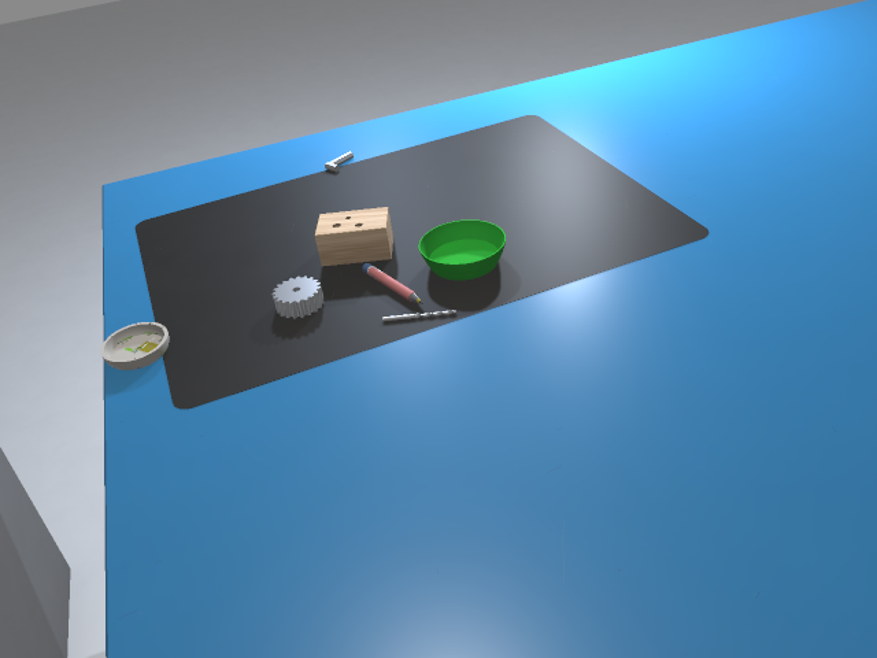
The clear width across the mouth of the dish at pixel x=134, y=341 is 0.052 meters.
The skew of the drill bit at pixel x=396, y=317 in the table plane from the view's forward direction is 86°.
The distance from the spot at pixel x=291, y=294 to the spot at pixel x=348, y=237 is 0.087 meters.
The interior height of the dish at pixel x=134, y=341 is 0.009 meters.
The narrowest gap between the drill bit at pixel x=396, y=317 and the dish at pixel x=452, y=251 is 0.045 meters.
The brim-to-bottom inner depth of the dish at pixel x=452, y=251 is 0.017 meters.
